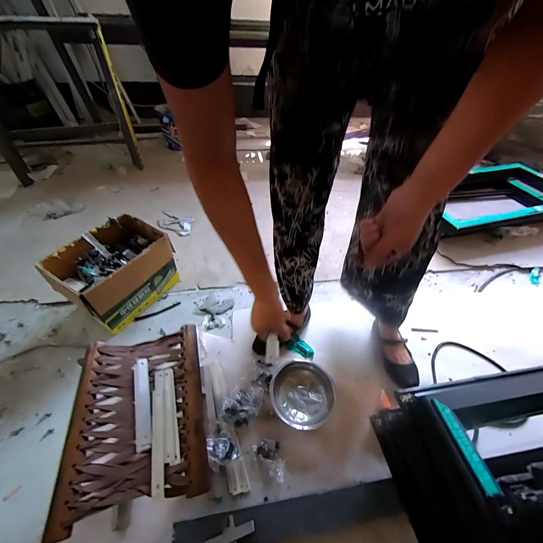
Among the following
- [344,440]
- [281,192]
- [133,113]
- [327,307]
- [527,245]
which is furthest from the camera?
[133,113]

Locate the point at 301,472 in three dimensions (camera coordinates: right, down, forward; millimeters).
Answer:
(72, 502, 623)

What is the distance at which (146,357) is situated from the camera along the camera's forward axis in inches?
21.37

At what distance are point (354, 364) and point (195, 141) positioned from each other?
0.80 meters

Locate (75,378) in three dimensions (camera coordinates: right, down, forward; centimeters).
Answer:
(-63.6, 34.4, 78.7)

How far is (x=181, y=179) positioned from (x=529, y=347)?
2.10 meters

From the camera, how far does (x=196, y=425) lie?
0.46 m

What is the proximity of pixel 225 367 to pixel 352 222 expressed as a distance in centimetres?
104.3

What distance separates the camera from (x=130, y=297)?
857 mm

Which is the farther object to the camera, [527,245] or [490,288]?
[527,245]

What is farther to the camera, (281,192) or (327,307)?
(327,307)

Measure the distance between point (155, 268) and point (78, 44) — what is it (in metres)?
1.94

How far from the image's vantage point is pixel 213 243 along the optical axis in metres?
1.20

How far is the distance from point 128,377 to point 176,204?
3.994 ft

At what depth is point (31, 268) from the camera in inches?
39.55

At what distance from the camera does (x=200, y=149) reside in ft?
1.09

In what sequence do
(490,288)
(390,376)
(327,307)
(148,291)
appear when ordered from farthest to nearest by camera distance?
(490,288) → (327,307) → (148,291) → (390,376)

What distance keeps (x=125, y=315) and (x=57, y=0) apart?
84.50 inches

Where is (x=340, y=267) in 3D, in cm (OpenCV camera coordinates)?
(31.3, -2.0, 117.0)

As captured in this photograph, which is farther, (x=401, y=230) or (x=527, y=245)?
(x=527, y=245)

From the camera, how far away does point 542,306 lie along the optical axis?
3.488ft

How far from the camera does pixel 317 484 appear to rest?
24.06 inches

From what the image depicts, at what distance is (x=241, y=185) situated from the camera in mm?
383
